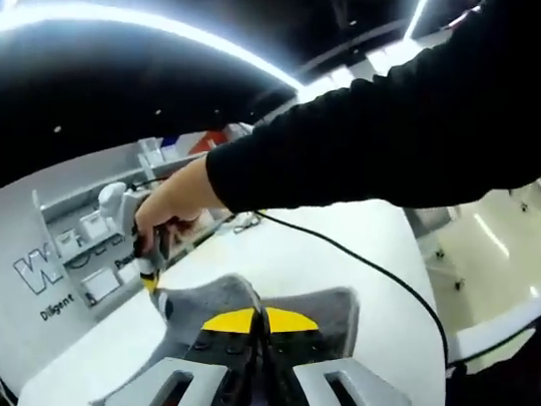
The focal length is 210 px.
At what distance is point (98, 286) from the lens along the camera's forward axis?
1.563 m

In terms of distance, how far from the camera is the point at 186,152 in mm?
4176

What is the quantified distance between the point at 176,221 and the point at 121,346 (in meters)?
0.443

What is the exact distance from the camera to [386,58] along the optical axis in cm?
385.6

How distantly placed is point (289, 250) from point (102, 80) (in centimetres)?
268.5

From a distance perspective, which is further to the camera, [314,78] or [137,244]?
[314,78]

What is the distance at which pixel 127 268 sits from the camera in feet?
6.443

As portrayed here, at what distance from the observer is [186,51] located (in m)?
2.175

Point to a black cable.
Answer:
(379, 269)

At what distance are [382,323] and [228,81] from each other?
13.632 ft

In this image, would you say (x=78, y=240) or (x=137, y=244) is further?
(x=78, y=240)

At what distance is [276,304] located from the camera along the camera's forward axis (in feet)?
1.046

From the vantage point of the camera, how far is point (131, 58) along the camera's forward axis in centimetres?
163.7

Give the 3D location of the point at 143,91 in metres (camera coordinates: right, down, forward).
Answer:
(-1.706, -1.573, 2.267)

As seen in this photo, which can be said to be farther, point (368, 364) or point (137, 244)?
point (137, 244)

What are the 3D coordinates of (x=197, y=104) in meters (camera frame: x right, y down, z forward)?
(-1.332, -1.870, 3.550)

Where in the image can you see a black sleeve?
(403, 125)

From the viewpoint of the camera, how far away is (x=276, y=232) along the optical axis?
762 millimetres

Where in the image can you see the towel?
[232,301]

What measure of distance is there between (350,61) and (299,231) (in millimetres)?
5740
